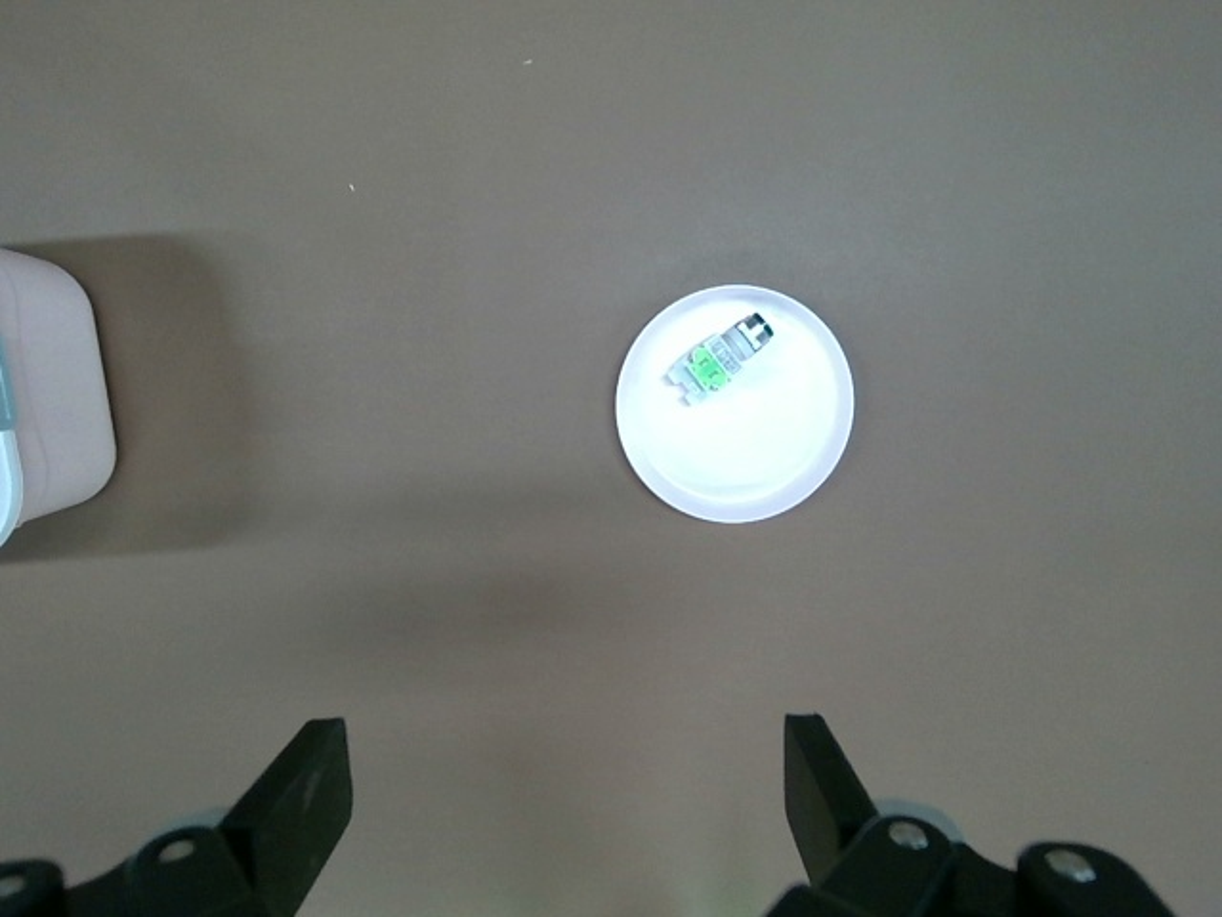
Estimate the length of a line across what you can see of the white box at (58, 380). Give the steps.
Actual span ≈ 18.5 cm
Endpoints: (58, 268), (58, 509)
Apparent span = 509 − 268 = 241 px
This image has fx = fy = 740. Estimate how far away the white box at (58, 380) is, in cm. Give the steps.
Distance = focal length × actual span ÷ apparent span = 740 × 18.5 ÷ 241 = 56.8 cm
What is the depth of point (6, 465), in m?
0.465
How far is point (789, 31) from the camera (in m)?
0.554
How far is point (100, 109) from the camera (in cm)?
57.5
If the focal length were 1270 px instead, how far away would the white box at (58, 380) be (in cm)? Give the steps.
Distance = focal length × actual span ÷ apparent span = 1270 × 18.5 ÷ 241 = 97.5 cm
